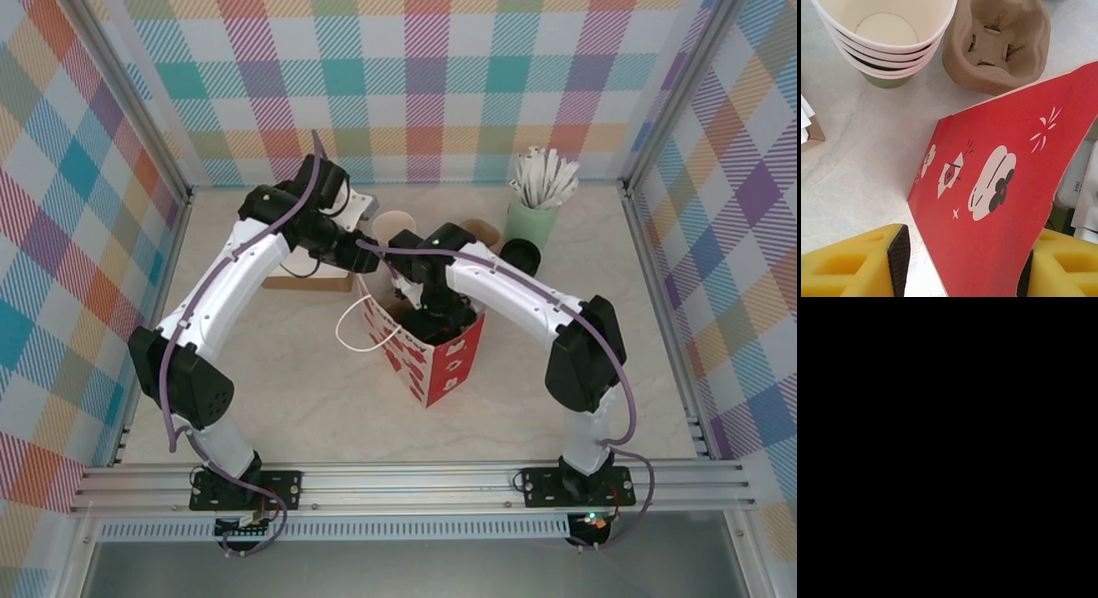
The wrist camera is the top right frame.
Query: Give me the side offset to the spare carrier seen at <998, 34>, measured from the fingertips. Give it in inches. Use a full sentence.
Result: For the fingers to line up with the spare carrier seen at <998, 34>, the hand should shift 1.9in to the right.
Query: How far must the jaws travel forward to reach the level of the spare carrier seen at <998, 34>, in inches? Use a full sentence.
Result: The gripper's remaining advance to be level with the spare carrier seen at <998, 34> is 10.2in.
